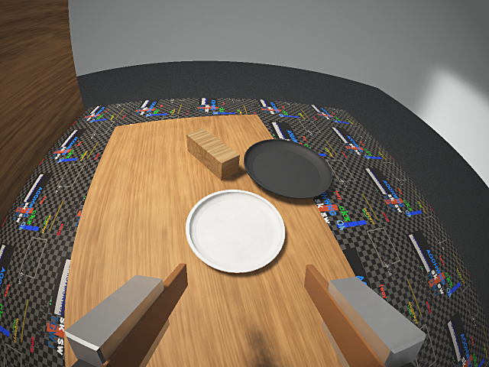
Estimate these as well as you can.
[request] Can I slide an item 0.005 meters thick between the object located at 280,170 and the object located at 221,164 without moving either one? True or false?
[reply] true
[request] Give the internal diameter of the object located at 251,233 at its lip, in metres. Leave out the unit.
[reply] 0.125
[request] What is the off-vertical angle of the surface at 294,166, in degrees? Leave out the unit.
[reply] 90
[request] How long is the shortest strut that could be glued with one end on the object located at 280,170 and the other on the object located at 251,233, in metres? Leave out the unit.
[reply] 0.015
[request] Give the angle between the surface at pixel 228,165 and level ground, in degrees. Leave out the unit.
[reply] 89
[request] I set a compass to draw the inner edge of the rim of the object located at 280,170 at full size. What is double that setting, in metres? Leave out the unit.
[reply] 0.166
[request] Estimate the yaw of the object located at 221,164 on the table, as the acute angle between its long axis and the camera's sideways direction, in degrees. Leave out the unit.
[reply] 47
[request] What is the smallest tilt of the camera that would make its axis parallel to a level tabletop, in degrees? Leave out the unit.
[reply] 44
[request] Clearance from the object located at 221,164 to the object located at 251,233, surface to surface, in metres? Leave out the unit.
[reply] 0.033
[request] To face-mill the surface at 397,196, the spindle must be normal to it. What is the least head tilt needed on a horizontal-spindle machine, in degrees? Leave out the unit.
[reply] 90
